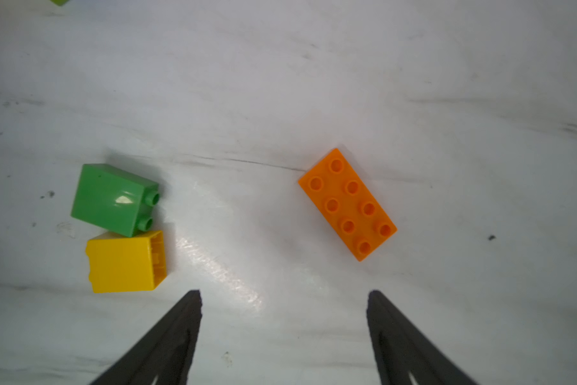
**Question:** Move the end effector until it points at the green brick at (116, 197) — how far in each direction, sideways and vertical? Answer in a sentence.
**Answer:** The gripper is lined up with the green brick at (116, 197) once it moves 10.1 cm to the left and 2.4 cm up.

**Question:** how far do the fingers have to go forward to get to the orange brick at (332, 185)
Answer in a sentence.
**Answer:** Looking down the gripper's axis, the fingertips are behind the orange brick at (332, 185) by 5.8 cm.

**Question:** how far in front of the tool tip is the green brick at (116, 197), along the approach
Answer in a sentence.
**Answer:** The remaining forward travel before the fingers are even with the green brick at (116, 197) is 4.9 cm.

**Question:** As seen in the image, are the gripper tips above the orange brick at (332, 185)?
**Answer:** No.

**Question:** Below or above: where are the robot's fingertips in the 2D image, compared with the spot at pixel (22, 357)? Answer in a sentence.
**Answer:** The robot's fingertips appear above the spot at pixel (22, 357) in the 2D image.

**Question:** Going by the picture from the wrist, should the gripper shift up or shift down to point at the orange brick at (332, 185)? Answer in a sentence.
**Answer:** In the camera picture, the jaws need to travel toward the orange brick at (332, 185) by going up.

